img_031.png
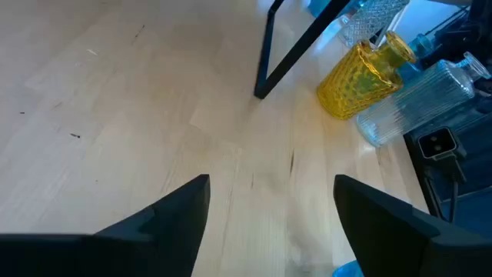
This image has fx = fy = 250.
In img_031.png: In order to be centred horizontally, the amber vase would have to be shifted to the left.
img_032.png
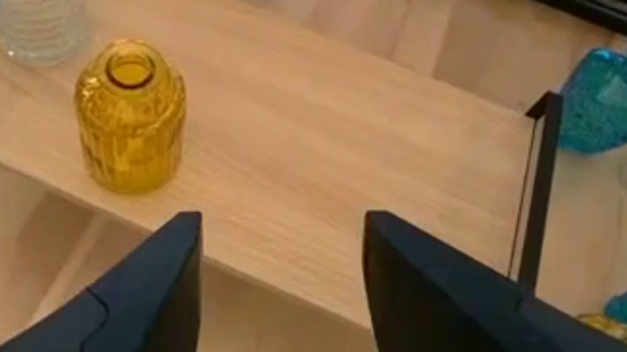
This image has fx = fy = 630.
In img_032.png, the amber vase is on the left.
